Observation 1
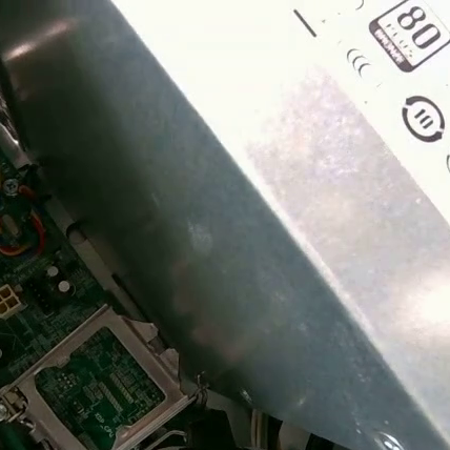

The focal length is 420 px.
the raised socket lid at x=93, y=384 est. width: 55 millimetres
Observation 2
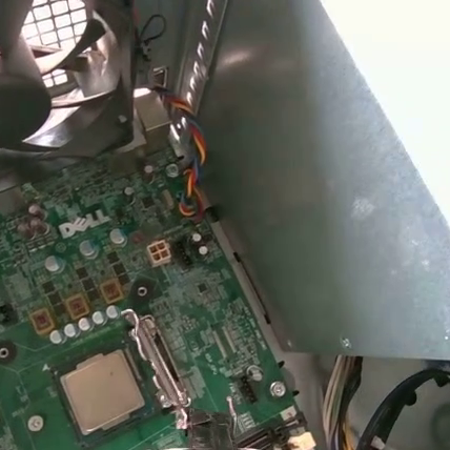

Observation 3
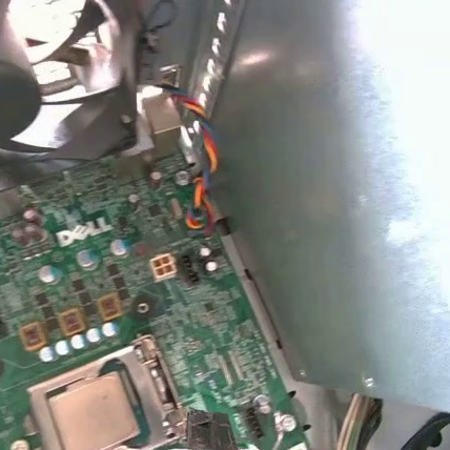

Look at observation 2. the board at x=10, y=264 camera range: 215 millimetres
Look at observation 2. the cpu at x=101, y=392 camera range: 201 millimetres
